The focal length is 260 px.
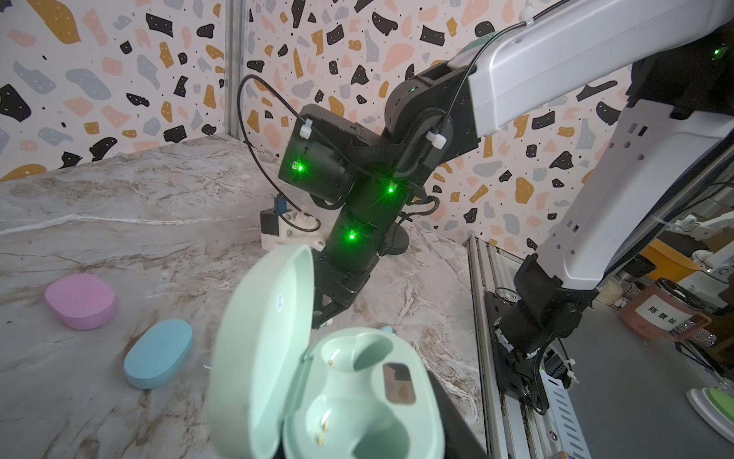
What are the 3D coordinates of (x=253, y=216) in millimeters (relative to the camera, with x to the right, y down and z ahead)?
(-208, -21, 470)

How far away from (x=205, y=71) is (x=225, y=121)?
0.436ft

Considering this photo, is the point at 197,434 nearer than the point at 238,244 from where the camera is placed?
Yes

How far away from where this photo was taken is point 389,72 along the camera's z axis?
2.015 feet

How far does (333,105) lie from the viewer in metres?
0.674

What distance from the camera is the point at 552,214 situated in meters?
0.650

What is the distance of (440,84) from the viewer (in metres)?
0.202

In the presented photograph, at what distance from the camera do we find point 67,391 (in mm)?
206

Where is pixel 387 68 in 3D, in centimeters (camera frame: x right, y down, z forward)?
(4.5, -34.3, 61.2)

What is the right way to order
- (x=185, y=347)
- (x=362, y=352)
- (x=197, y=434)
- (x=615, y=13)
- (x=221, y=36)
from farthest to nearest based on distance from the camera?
(x=221, y=36) → (x=185, y=347) → (x=197, y=434) → (x=615, y=13) → (x=362, y=352)

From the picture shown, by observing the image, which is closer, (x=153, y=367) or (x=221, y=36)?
(x=153, y=367)

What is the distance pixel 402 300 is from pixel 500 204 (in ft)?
1.332

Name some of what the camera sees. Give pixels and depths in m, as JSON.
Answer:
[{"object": "mint charging case", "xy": [358, 402], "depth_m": 0.067}]

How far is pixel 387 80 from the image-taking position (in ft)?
2.041

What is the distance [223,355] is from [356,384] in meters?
0.039

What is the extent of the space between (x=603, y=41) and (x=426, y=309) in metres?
0.353

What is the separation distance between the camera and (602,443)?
0.341 metres

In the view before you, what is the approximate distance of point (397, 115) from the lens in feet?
0.714
